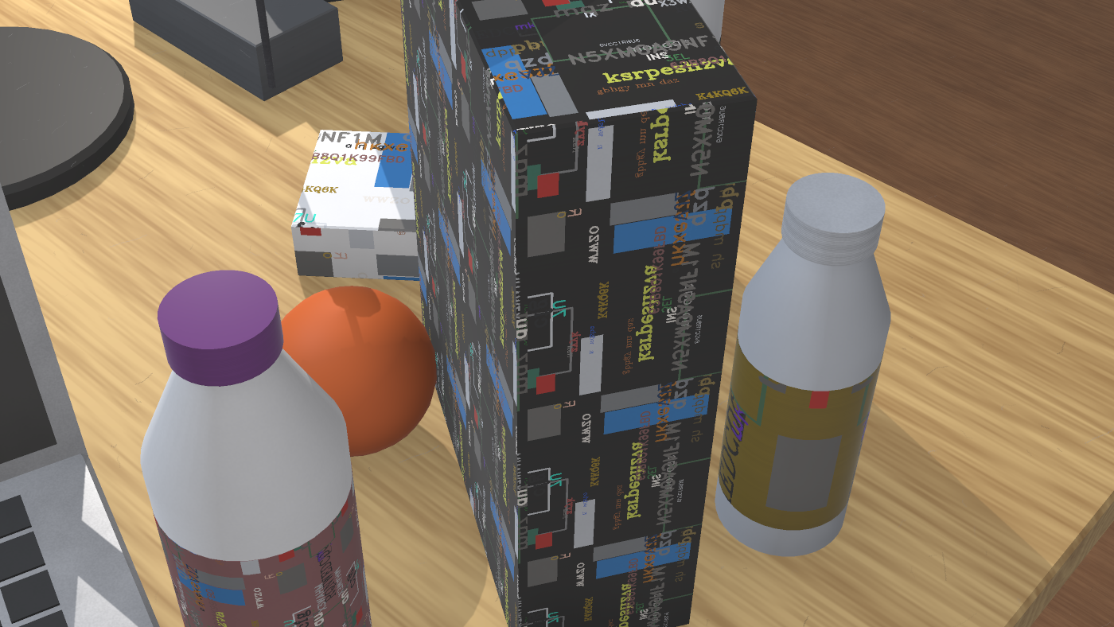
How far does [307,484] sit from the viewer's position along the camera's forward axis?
376 mm

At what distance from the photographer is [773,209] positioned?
0.66m

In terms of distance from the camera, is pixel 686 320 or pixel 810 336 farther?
pixel 810 336

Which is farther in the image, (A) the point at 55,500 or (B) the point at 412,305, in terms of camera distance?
(B) the point at 412,305

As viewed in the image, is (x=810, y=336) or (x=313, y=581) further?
(x=810, y=336)

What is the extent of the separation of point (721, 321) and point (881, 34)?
2.15 m

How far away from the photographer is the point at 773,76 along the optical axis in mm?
2324

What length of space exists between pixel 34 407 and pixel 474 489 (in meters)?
0.16

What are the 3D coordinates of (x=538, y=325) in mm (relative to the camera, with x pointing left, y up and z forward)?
(5, -3, 371)

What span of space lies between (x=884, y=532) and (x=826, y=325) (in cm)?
11.7

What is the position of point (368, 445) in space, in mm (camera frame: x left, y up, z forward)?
(69, -48, 515)

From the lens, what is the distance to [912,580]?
1.646ft

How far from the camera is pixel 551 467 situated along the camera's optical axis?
41.1 cm

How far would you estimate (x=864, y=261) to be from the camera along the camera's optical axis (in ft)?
1.43

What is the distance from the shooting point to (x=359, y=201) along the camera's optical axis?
61.2cm

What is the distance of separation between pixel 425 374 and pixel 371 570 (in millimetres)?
73

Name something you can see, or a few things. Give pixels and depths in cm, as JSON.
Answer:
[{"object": "ball", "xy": [365, 361], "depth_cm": 50.0}]

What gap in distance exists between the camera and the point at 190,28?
0.73 meters
